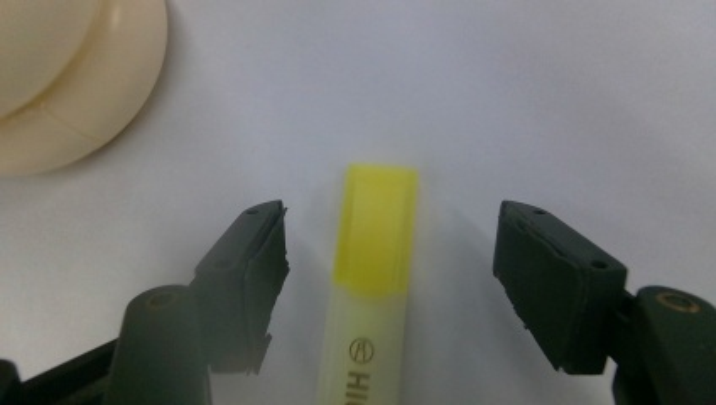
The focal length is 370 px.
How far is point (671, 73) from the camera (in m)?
0.127
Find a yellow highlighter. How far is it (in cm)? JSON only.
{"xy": [358, 380], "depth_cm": 11.6}
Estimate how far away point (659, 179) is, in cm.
12.2
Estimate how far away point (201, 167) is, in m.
0.135
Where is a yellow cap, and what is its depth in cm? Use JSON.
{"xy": [380, 186], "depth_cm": 11.6}
